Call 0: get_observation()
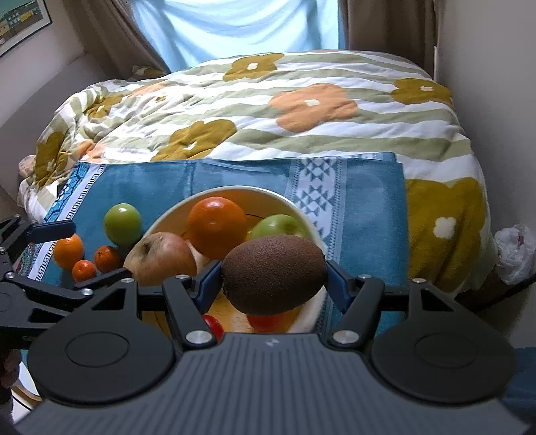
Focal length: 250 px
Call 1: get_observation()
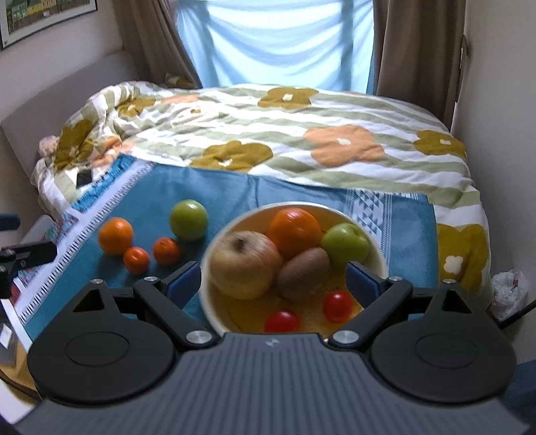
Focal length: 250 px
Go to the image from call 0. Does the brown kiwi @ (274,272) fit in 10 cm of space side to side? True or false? True.
